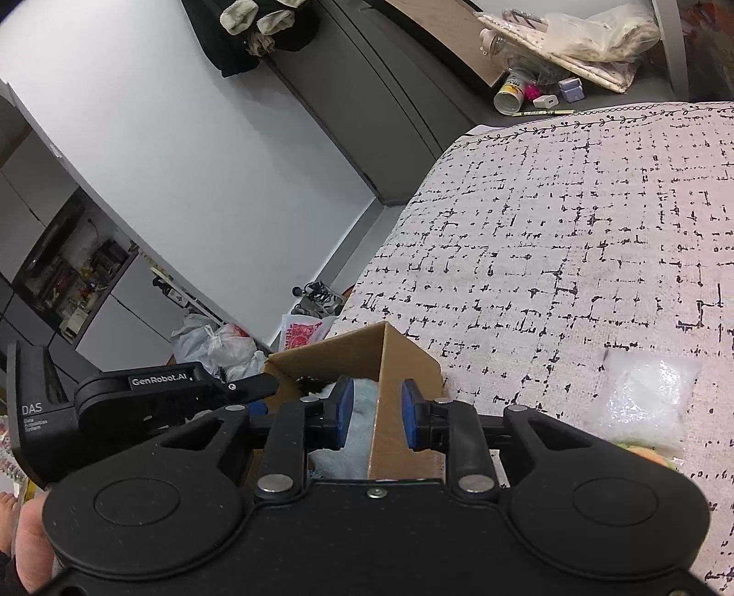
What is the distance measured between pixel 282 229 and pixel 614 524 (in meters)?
1.46

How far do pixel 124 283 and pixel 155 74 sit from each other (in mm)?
1499

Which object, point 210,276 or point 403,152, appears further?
point 403,152

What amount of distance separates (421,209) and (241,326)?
40.82 inches

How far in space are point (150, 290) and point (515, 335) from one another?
7.912 feet

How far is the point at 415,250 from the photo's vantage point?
0.45 metres

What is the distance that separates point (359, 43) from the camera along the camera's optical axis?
97.8cm

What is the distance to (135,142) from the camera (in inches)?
36.34

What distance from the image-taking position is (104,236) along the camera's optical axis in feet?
6.60

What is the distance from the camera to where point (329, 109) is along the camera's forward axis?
134.5 centimetres

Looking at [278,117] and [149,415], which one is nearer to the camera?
[149,415]

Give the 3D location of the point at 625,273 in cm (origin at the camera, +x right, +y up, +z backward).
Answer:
(21.9, 2.5, -24.2)

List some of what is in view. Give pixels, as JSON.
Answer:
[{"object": "plush", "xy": [356, 413]}, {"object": "clear plastic bag", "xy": [642, 399]}]

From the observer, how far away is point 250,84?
3.885 feet

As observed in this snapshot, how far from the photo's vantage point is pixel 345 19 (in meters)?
0.90

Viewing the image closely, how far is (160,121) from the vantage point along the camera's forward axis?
969 millimetres

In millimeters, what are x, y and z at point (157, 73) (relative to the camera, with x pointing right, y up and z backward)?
(-853, 890, -903)

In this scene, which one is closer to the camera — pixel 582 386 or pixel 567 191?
pixel 582 386
